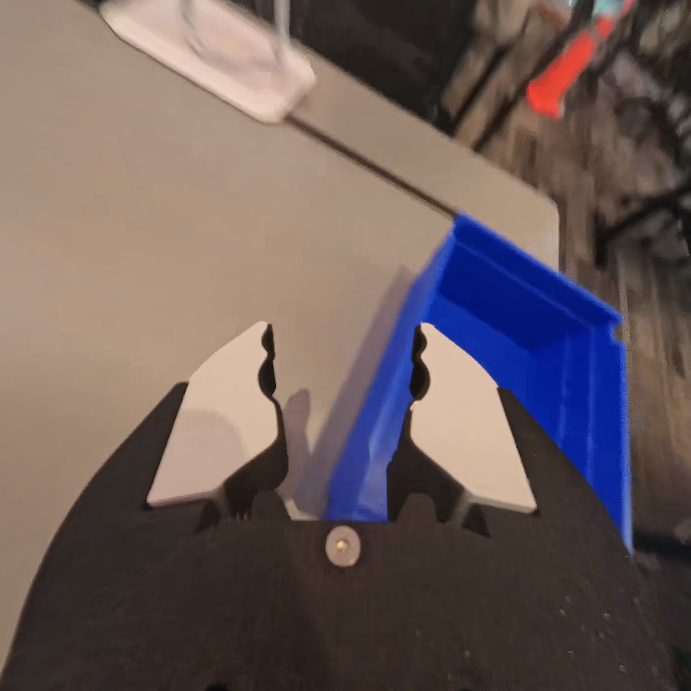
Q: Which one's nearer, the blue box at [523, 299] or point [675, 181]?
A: The blue box at [523, 299]
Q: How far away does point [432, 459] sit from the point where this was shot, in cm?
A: 6.8 cm
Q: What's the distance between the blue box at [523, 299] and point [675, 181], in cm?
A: 415.4 cm
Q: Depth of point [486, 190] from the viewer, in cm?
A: 48.5 cm
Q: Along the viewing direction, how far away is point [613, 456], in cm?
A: 25.0 cm
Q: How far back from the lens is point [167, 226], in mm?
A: 291 mm
